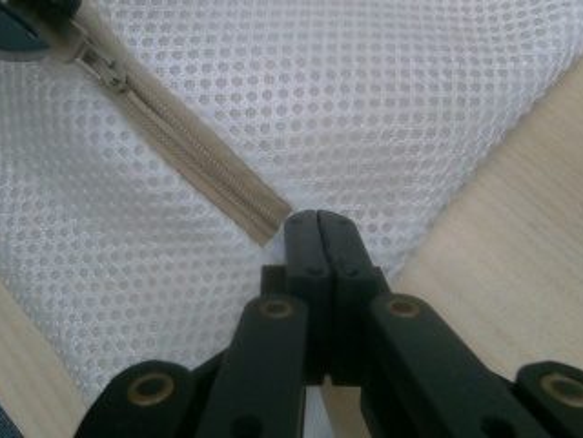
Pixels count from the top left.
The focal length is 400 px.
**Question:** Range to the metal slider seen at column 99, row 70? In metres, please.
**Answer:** Depth: 0.116 metres.

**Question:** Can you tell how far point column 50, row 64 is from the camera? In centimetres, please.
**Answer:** 11.9 centimetres, roughly.

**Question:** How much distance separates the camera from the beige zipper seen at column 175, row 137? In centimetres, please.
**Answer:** Estimated at 11.6 centimetres.

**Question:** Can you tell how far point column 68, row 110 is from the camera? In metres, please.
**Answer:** 0.117 metres or so.

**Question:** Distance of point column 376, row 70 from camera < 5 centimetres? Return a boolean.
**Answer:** false

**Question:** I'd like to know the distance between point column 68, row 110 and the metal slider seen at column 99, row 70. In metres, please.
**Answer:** Just about 0.016 metres.

